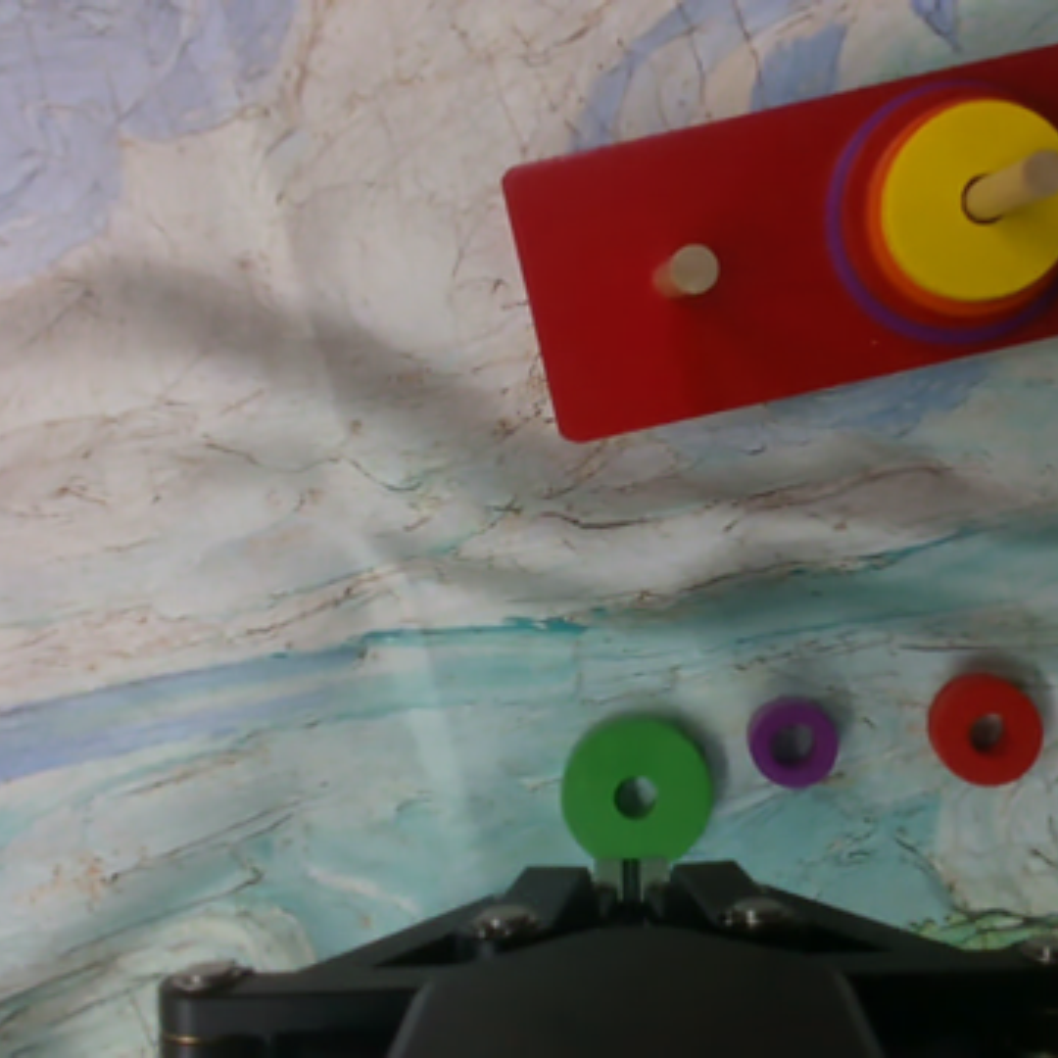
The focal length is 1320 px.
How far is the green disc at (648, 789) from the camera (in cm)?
29.0
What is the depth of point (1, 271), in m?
0.28
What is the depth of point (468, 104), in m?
0.28
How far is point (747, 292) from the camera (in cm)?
28.1
